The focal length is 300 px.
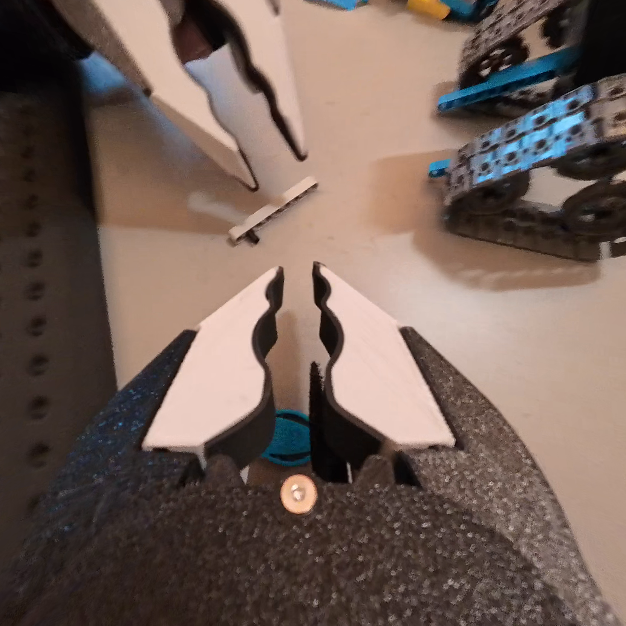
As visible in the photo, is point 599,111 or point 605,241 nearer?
point 599,111

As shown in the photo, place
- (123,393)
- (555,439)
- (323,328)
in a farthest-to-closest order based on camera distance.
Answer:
1. (555,439)
2. (323,328)
3. (123,393)

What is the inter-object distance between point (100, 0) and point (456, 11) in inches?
11.67

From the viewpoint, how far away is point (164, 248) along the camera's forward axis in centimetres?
19.4

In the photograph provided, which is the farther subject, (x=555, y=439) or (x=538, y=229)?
(x=538, y=229)

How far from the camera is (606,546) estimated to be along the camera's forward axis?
0.148 meters

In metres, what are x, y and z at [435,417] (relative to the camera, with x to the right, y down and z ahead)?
(0.027, 0.023, 0.070)

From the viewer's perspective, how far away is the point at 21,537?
0.415ft

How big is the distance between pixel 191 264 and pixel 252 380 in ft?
0.453

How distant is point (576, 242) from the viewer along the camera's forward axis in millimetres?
195

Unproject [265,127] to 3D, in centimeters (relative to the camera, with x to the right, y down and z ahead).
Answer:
(-3.8, -14.4, 23.0)

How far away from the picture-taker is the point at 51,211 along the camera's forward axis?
0.584ft

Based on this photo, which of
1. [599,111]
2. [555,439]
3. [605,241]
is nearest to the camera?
[599,111]

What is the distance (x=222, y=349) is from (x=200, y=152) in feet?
0.642

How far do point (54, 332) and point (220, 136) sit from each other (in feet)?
0.440

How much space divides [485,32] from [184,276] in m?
0.261

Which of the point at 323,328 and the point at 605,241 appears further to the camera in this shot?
the point at 605,241

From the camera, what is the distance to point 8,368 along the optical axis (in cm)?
14.8

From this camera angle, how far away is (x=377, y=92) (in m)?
0.243

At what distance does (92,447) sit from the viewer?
0.062m

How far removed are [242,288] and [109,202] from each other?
4.65 inches

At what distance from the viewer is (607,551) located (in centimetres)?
14.8

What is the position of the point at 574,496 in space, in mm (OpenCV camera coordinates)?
(125, 88, 154)
